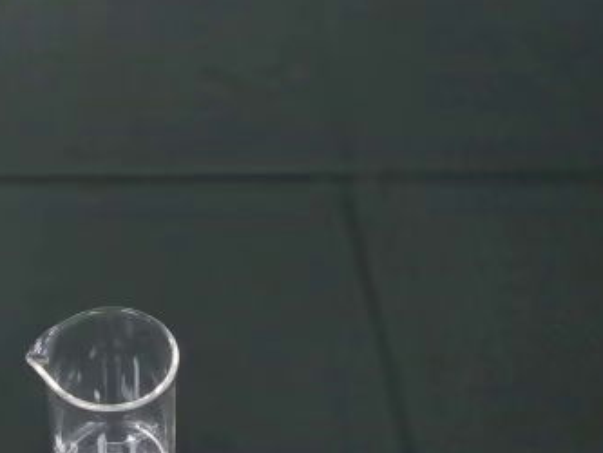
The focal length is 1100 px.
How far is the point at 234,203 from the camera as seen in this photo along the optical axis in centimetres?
78.4

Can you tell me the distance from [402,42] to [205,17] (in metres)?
0.174

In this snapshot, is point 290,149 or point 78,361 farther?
point 290,149

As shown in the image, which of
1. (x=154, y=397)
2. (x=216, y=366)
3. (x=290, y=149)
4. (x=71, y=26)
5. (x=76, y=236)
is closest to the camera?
(x=154, y=397)

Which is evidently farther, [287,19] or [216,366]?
[287,19]

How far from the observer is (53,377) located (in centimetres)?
54.1

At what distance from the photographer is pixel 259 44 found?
947 millimetres

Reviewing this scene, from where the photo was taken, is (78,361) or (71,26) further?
(71,26)

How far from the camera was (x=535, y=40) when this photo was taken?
0.980 metres

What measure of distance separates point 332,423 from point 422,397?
5.9cm

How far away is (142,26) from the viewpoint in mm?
957

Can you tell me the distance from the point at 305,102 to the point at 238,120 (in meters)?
0.060

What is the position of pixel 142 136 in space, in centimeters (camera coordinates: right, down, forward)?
(-12.1, -6.9, 83.5)

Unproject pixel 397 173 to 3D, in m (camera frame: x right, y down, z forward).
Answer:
(0.070, -0.039, 0.825)

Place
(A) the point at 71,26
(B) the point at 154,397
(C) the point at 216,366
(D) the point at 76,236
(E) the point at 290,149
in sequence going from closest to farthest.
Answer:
(B) the point at 154,397 → (C) the point at 216,366 → (D) the point at 76,236 → (E) the point at 290,149 → (A) the point at 71,26

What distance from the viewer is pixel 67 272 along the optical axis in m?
0.716

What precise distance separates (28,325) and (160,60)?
316 mm

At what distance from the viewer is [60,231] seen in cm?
74.6

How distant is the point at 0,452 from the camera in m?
0.603

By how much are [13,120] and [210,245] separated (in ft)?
0.683

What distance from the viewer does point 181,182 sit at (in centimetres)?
79.7

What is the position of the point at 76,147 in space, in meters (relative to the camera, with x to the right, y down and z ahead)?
(-0.168, -0.059, 0.819)

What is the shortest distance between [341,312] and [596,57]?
392 mm
